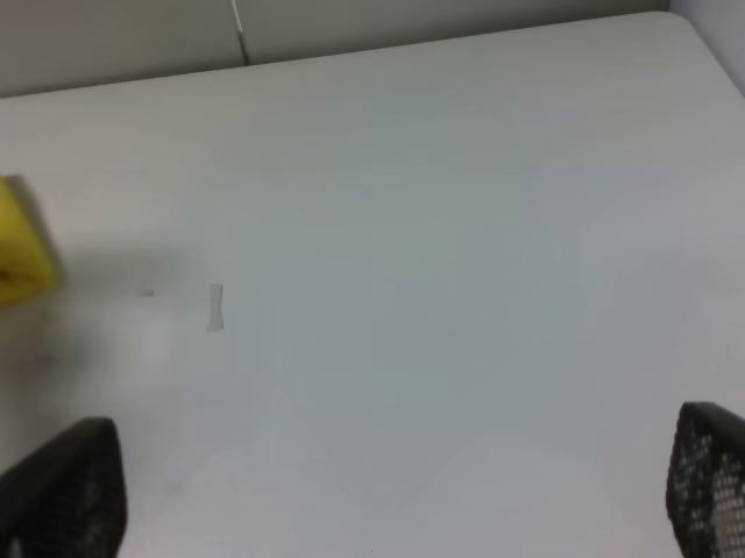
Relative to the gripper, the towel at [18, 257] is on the left.
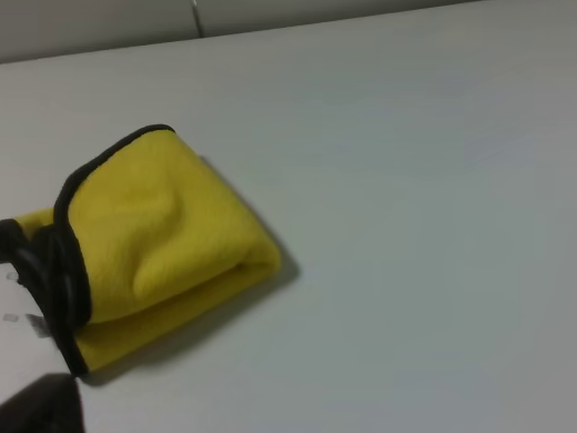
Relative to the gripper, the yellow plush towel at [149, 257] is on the left.
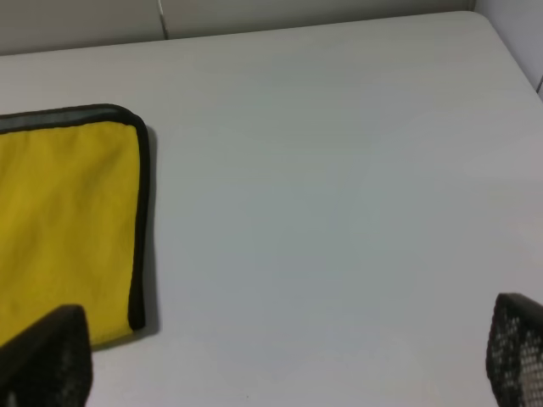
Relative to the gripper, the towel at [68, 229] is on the left.
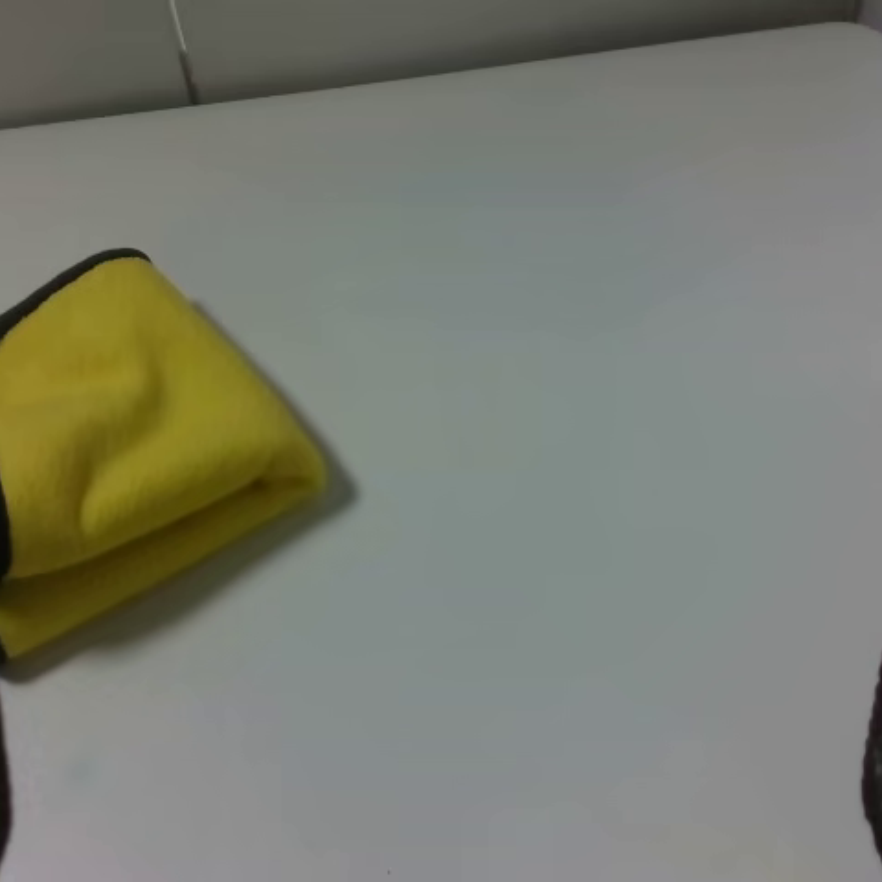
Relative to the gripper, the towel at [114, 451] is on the left.
